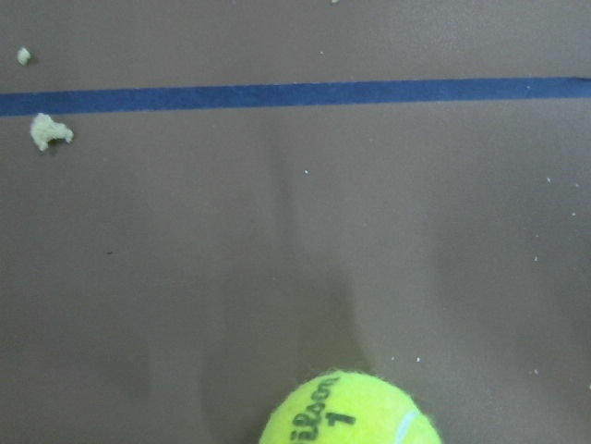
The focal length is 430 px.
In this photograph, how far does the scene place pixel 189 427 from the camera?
18.5cm

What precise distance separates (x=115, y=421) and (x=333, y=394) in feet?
0.332

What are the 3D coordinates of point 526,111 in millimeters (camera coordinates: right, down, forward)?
(106, -52, 197)

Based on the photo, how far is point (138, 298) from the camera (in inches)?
7.27

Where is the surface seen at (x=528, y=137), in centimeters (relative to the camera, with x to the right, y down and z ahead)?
(10.7, -4.0, 19.6)

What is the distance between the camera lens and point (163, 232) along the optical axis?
0.186m

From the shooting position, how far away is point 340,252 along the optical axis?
190 millimetres

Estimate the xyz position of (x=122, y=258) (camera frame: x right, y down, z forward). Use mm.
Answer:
(-75, 15, 185)

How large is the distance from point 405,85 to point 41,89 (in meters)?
0.160

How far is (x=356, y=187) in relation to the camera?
0.191 m

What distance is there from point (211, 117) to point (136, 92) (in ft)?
0.112

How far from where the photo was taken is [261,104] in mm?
190

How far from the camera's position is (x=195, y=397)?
18.5 cm

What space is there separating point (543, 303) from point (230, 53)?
0.593 feet

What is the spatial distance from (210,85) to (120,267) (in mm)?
88

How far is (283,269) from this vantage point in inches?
7.43

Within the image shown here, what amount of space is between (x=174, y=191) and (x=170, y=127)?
0.092 ft

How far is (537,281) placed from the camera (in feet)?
0.642
